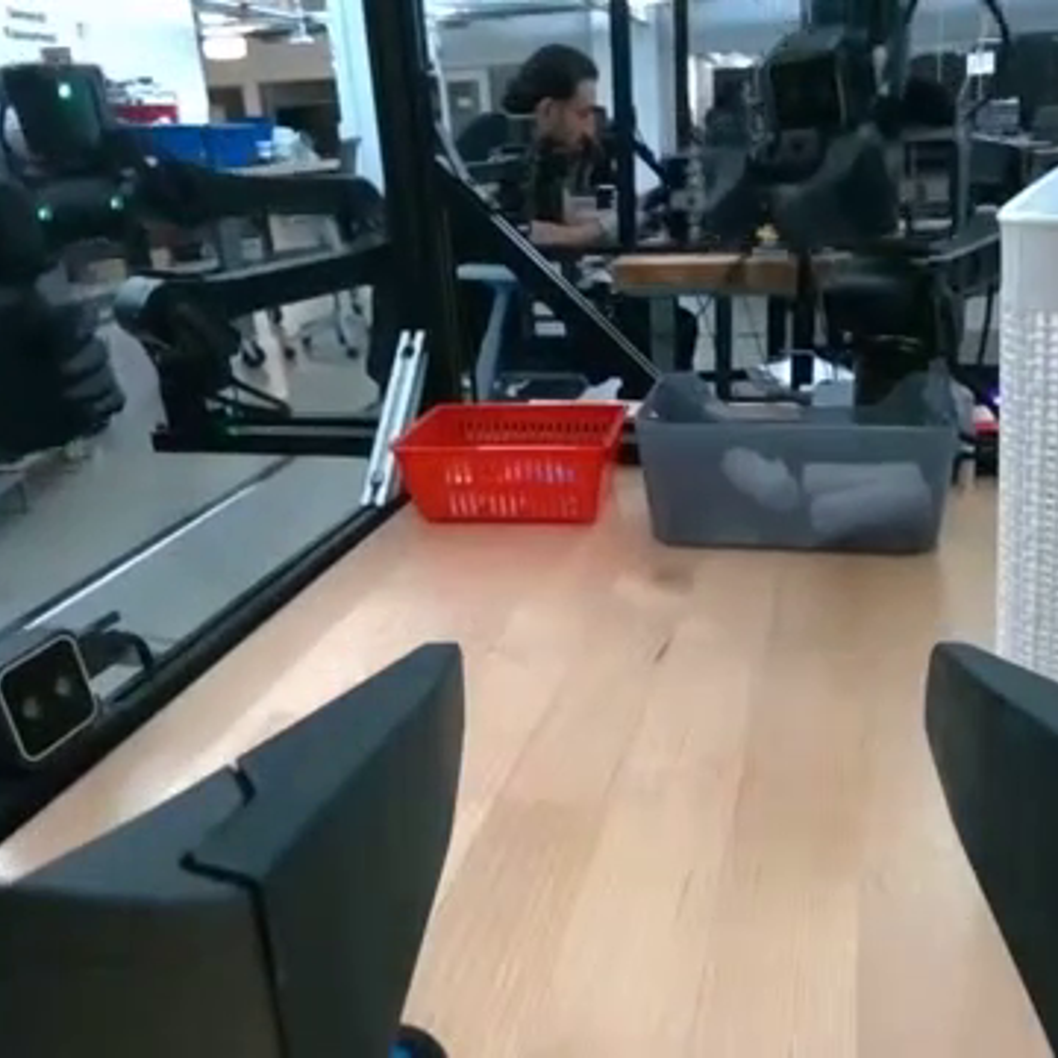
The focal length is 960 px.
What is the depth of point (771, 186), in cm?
55.2
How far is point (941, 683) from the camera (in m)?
0.105
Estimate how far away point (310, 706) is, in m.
0.448
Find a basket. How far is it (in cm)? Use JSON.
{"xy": [501, 459], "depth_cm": 62.1}
